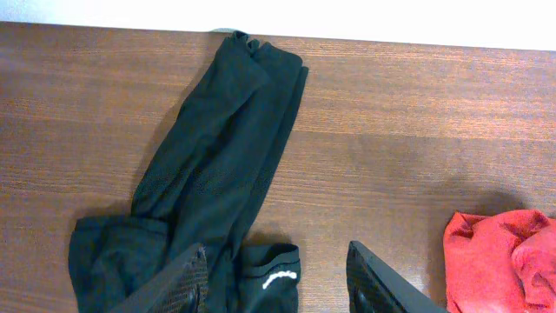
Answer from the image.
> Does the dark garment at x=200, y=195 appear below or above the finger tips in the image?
above
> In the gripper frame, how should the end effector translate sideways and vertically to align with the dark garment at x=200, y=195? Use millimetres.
100 left, 131 down
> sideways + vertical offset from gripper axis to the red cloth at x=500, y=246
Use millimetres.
277 right, 180 down
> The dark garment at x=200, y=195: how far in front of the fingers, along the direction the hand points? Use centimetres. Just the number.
23.2
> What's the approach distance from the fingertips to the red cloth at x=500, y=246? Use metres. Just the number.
0.193
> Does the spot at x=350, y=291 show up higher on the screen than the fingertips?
no
